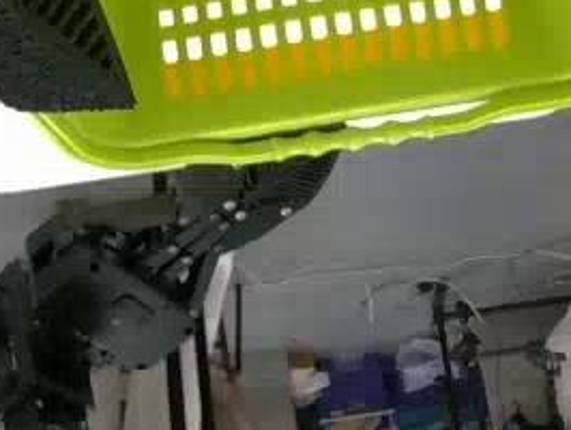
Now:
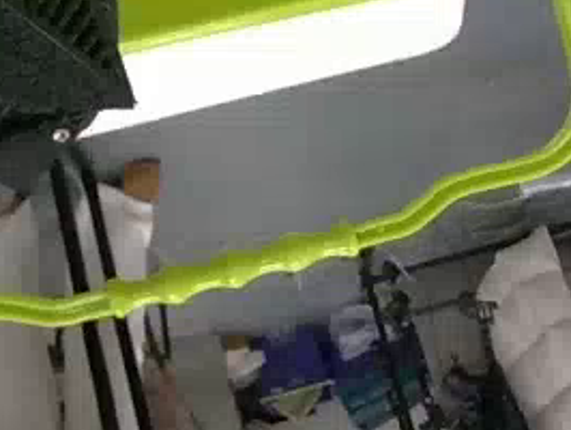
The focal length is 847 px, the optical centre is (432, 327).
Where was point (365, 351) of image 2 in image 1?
[429, 385]
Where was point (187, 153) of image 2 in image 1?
hidden
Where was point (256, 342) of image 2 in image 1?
[323, 363]
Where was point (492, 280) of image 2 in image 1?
[563, 332]
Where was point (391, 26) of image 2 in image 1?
hidden
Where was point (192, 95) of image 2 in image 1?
hidden
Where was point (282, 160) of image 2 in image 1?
[372, 192]
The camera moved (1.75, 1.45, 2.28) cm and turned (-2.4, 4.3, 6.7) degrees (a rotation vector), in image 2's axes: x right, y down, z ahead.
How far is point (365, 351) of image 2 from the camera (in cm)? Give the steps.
Same point in image 1: (429, 385)
Lens distortion: small
With the camera's turn undone = (429, 385) rotated by (2.4, -4.3, -6.7) degrees = (370, 353)
Parallax in x = 370 - 365 = 5 px, too small to triangulate
Depth by eye: about 431.0 cm
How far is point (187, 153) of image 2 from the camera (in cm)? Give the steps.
Same point in image 1: hidden, so can't triangulate
Depth by eye: about 240.9 cm
